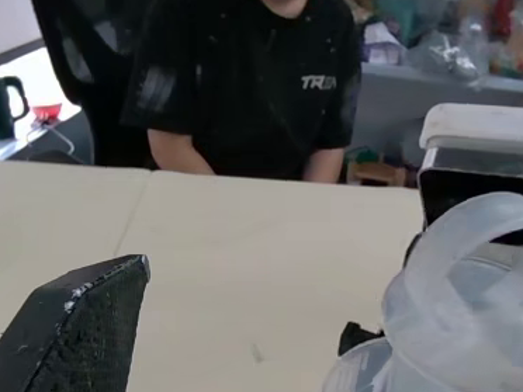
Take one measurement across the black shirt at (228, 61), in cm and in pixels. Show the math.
Physical size ≈ 37.7 cm
Edges: (143, 34), (354, 103)
Apparent size = √((354 - 143)² + (103 - 34)²) = 222 px
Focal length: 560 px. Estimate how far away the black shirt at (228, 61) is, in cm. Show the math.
Distance = focal length · physical size / apparent size = 560 · 37.7 / 222 = 95.1 cm
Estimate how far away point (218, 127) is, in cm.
93.0
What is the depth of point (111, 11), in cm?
112.1
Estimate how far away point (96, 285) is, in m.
0.080
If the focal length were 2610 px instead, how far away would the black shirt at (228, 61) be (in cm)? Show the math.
Distance = focal length · physical size / apparent size = 2610 · 37.7 / 222 = 443.2 cm
